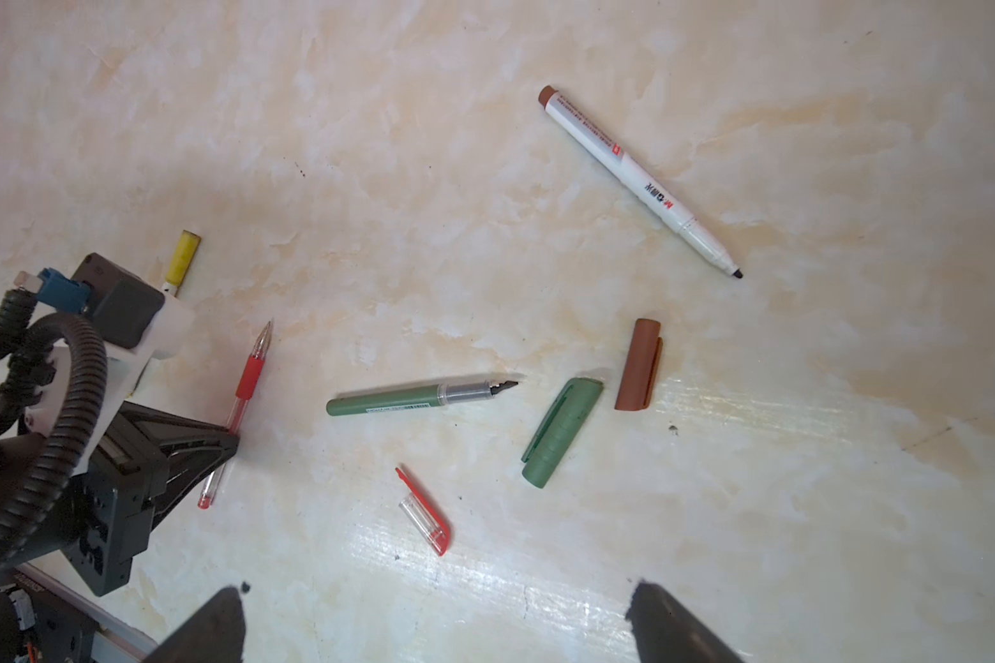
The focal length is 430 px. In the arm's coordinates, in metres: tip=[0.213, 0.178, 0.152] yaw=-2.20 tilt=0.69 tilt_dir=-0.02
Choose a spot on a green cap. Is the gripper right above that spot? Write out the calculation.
Green cap: at (578, 397)
Spot straight below the gripper: (548, 489)
Gap right in the image ≈ 0.017 m
Gap up in the image ≈ 0.045 m
Image right, in the arm's axes = (cos(yaw), sin(yaw)) = (cos(-2.20), sin(-2.20)) = (-0.589, -0.808)
Image up, in the arm's axes = (-sin(yaw), cos(yaw)) = (0.808, -0.589)
Move = gap right × image right + gap up × image up = 0.017 × (-0.589, -0.808) + 0.045 × (0.808, -0.589) = (0.026, -0.040) m
Target = tip + move = (0.213, 0.178) + (0.026, -0.040) = (0.239, 0.138) m
Distance to move = √(0.026² + (-0.040)²) = 0.048 m
Lined up (within 0.02 m)? 0.048 ≥ 0.02, so no
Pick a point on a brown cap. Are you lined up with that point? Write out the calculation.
Brown cap: at (633, 400)
Spot straight below the gripper: (548, 489)
Gap right in the image ≈ 0.042 m
Gap up in the image ≈ 0.043 m
Image right, in the arm's axes = (cos(yaw), sin(yaw)) = (cos(-2.20), sin(-2.20)) = (-0.589, -0.808)
Image up, in the arm's axes = (-sin(yaw), cos(yaw)) = (0.808, -0.589)
Move = gap right × image right + gap up × image up = 0.042 × (-0.589, -0.808) + 0.043 × (0.808, -0.589) = (0.010, -0.059) m
Target = tip + move = (0.213, 0.178) + (0.010, -0.059) = (0.223, 0.119) m
Distance to move = √(0.010² + (-0.059)²) = 0.060 m
Lined up (within 0.02 m)? 0.060 ≥ 0.02, so no
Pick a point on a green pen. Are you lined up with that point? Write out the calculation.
Green pen: at (438, 394)
Spot straight below the gripper: (548, 489)
Gap right in the image ≈ -0.057 m
Gap up in the image ≈ 0.046 m
Image right, in the arm's axes = (cos(yaw), sin(yaw)) = (cos(-2.20), sin(-2.20)) = (-0.589, -0.808)
Image up, in the arm's axes = (-sin(yaw), cos(yaw)) = (0.808, -0.589)
Move = gap right × image right + gap up × image up = -0.057 × (-0.589, -0.808) + 0.046 × (0.808, -0.589) = (0.071, 0.019) m
Target = tip + move = (0.213, 0.178) + (0.071, 0.019) = (0.284, 0.197) m
Distance to move = √(0.071² + 0.019²) = 0.073 m
Lined up (within 0.02 m)? 0.073 ≥ 0.02, so no
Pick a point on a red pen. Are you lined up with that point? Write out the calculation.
Red pen: at (254, 362)
Spot straight below the gripper: (548, 489)
Gap right in the image ≈ -0.201 m
Gap up in the image ≈ 0.069 m
Image right, in the arm's axes = (cos(yaw), sin(yaw)) = (cos(-2.20), sin(-2.20)) = (-0.589, -0.808)
Image up, in the arm's axes = (-sin(yaw), cos(yaw)) = (0.808, -0.589)
Move = gap right × image right + gap up × image up = -0.201 × (-0.589, -0.808) + 0.069 × (0.808, -0.589) = (0.174, 0.122) m
Target = tip + move = (0.213, 0.178) + (0.174, 0.122) = (0.387, 0.300) m
Distance to move = √(0.174² + 0.122²) = 0.213 m
Lined up (within 0.02 m)? 0.213 ≥ 0.02, so no
